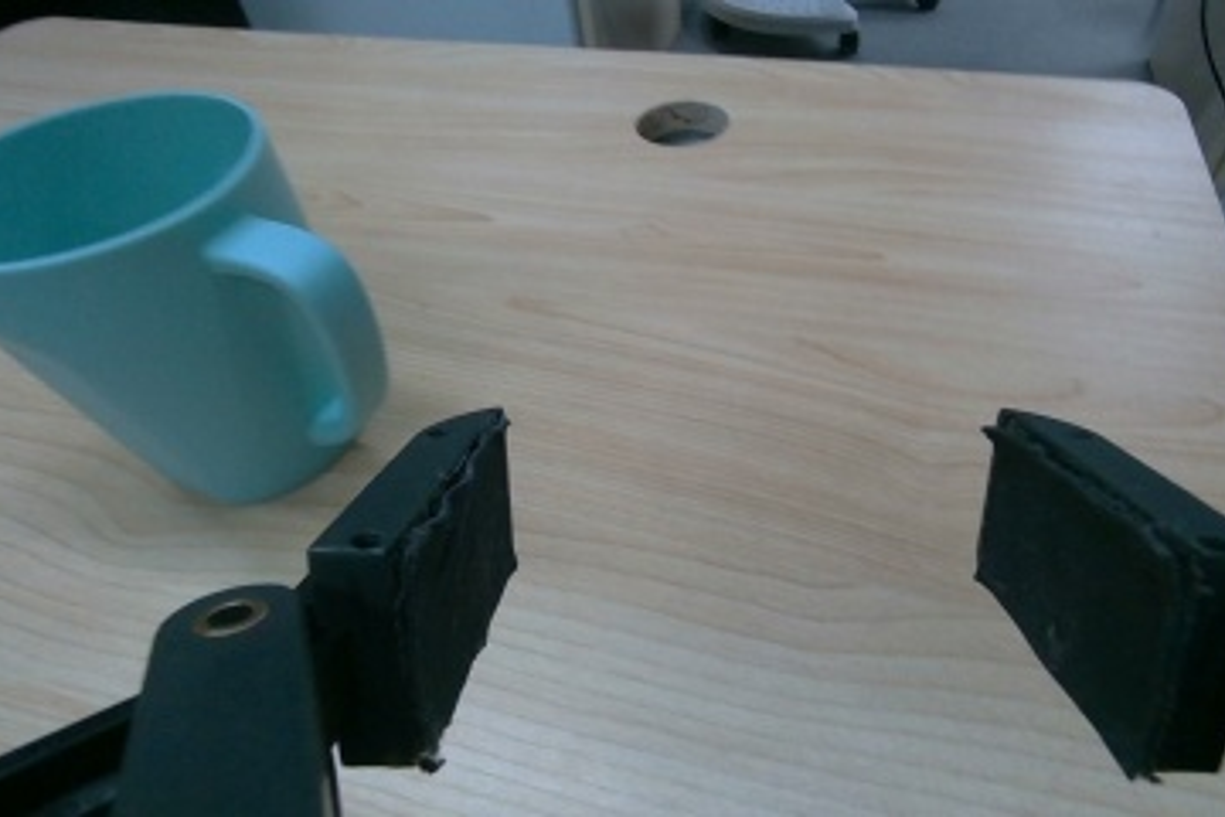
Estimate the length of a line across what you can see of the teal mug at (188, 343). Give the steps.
Actual size ≈ 12.4 cm
Edge pixels: (49, 117), (279, 490)
Size in pixels = √((279 − 49)² + (490 − 117)²) = 438 px
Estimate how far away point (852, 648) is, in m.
0.194
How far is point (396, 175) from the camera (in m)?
0.375
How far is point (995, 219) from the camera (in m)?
0.317
